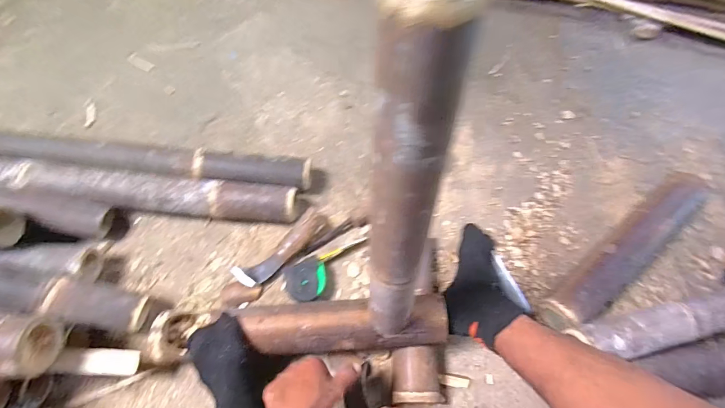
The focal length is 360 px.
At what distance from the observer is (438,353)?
662 mm

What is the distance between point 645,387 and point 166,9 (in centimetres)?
131.2

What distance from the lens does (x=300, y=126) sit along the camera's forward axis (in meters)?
0.871

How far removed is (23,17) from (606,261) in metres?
1.465

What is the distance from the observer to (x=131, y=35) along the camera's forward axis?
966mm

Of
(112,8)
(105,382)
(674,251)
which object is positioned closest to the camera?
(105,382)

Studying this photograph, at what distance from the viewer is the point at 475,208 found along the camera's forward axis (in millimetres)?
794

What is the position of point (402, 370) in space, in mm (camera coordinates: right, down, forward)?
(69, 288, 623)

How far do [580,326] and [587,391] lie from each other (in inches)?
8.09

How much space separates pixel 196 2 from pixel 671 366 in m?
1.395

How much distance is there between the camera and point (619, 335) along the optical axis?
58.7 cm

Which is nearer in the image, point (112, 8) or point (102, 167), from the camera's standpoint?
point (102, 167)

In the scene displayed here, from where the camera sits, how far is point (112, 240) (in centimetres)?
71.8

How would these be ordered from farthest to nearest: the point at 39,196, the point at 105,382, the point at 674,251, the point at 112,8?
the point at 112,8 → the point at 674,251 → the point at 39,196 → the point at 105,382

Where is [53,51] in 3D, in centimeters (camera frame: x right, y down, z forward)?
(-78.6, -38.7, 91.5)

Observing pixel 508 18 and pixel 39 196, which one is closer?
pixel 39 196

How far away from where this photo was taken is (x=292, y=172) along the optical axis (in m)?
0.761

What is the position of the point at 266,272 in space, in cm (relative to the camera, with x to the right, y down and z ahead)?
(-18.7, 13.3, 70.1)

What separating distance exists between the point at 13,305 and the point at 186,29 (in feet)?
2.611

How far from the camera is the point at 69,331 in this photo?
58.7 centimetres

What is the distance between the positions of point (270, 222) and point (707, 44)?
1.288 metres

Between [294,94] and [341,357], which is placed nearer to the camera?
[341,357]

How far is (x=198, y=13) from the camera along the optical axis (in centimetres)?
104.1
